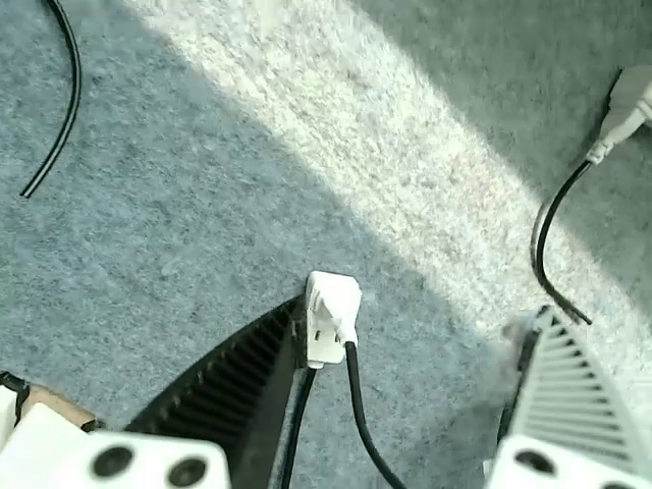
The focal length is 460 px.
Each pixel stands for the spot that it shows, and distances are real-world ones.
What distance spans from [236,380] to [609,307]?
1.042 ft

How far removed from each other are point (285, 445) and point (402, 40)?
0.836ft

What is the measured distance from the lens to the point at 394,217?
274 mm

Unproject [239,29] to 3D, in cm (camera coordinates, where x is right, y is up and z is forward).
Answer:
(-4.2, 10.7, 22.8)

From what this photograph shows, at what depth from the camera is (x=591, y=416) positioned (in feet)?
0.264

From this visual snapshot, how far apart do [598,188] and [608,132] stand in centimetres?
4.4

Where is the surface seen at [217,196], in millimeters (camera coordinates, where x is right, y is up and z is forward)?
(-59, 27, 249)

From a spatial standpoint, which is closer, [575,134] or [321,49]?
[321,49]

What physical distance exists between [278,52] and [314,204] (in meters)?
0.081

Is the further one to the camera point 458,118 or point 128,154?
point 458,118

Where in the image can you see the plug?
(331, 319)

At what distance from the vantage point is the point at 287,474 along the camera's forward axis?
30.5cm

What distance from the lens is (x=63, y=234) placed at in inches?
9.35

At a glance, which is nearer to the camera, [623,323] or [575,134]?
[575,134]

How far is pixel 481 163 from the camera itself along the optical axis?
0.905ft

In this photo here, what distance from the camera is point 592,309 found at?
1.064 feet

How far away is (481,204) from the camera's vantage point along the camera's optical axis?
283 millimetres

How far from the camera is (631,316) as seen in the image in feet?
1.094
